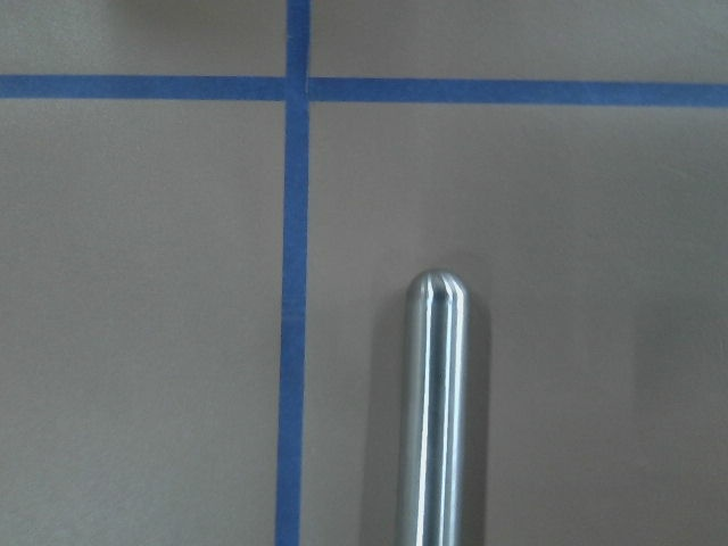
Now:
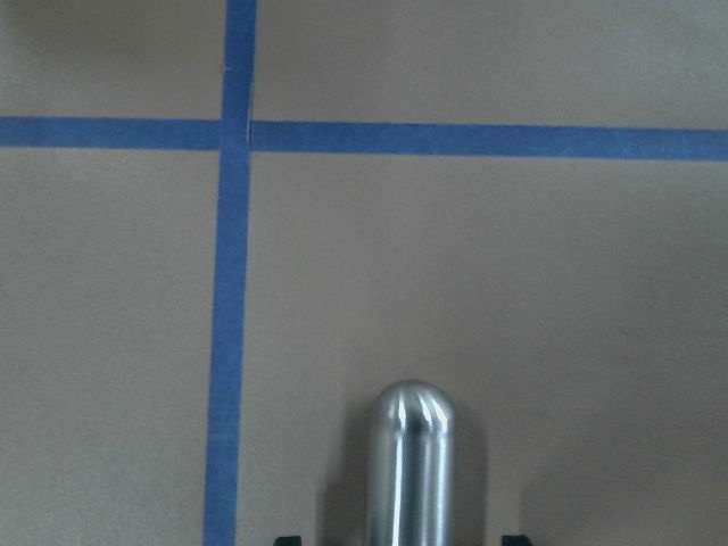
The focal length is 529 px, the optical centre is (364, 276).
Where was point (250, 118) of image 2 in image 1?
[308, 75]
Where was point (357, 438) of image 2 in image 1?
[394, 317]
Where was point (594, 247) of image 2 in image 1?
[569, 172]
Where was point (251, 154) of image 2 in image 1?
[310, 103]
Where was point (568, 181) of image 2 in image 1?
[550, 122]
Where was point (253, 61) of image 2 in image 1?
[309, 32]
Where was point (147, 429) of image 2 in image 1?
[236, 313]
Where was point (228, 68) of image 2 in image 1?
[289, 37]
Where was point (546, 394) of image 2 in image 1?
[534, 281]
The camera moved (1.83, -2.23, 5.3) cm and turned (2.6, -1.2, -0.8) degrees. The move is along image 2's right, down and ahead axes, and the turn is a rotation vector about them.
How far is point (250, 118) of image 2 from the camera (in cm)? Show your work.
In image 1: (308, 75)
Lens distortion: small
Corrected for the turn = (308, 75) rotated by (-2.6, 1.2, 0.8) degrees = (323, 102)
Disparity in x = 323 - 250 = 73 px
Pixels from centre = 323 - 364 = -41 px
Depth = (focal length × move right - pixels from centre × move ahead) / disparity = (529 × 1.83 - (-41) × 5.3) / 73 = (968.07 - (-217.3)) / 73 = 1185.37 / 73 = 16.2 cm
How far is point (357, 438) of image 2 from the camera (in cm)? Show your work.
In image 1: (394, 317)
Lens distortion: small
Corrected for the turn = (394, 317) rotated by (-2.6, 1.2, 0.8) degrees = (405, 342)
Disparity in y = 342 - 438 = -96 px
Pixels from centre = 342 - 276 = 66 px
Depth = (focal length × move down - pixels from centre × move ahead) / disparity = (529 × (-2.23) - 66 × 5.3) / (-96) = (-1179.67 - 349.8) / (-96) = -1529.47 / (-96) = 15.9 cm
